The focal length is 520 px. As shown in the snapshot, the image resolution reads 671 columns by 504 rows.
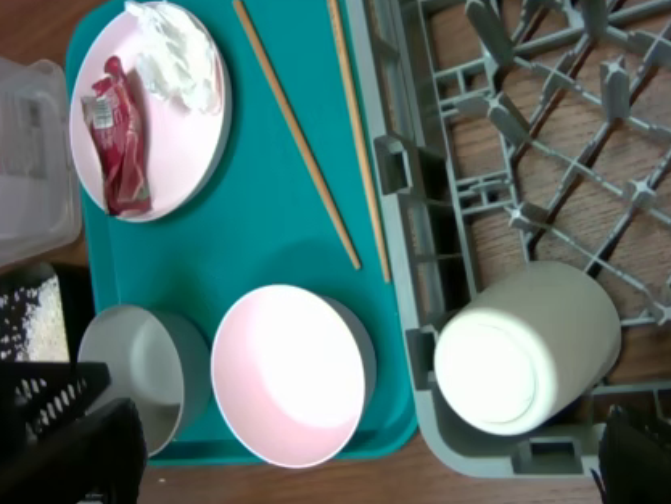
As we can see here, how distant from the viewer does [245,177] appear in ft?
1.387

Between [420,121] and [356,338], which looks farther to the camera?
[356,338]

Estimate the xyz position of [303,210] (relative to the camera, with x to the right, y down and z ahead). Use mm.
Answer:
(-23, -32, 395)

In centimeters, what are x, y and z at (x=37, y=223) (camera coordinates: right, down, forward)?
(-26.8, -2.7, 48.7)

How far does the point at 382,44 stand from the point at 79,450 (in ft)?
0.800

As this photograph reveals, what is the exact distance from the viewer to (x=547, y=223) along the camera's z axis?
309mm

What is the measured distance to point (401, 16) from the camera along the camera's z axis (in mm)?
298

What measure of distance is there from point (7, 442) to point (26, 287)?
1.097ft

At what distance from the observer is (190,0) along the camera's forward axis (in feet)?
1.476

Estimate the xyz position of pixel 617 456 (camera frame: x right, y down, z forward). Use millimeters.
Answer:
(49, 35, 87)

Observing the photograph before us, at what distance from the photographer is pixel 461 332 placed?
0.729 feet

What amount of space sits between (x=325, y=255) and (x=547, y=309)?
0.192 m

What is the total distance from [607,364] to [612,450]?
0.667 ft

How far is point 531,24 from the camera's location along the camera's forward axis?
307mm

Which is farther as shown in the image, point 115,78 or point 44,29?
point 44,29

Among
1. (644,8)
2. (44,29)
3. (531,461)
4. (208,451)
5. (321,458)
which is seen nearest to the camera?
(531,461)

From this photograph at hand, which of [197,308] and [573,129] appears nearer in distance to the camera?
[573,129]

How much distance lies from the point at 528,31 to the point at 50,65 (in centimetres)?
46.3

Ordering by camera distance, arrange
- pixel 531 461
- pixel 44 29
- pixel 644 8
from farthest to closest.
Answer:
pixel 44 29 → pixel 644 8 → pixel 531 461

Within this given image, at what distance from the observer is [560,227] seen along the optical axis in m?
0.306

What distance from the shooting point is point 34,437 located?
28.8 centimetres

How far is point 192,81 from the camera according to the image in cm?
42.4

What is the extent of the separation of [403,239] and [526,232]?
0.101m
